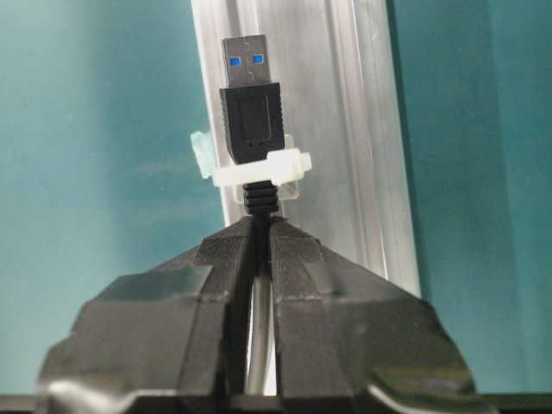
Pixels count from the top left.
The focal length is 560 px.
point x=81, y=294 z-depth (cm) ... 21.0
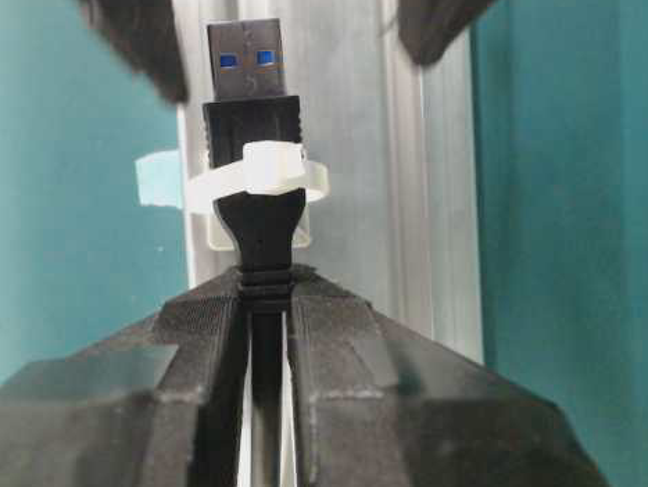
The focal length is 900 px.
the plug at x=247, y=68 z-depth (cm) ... 14.8
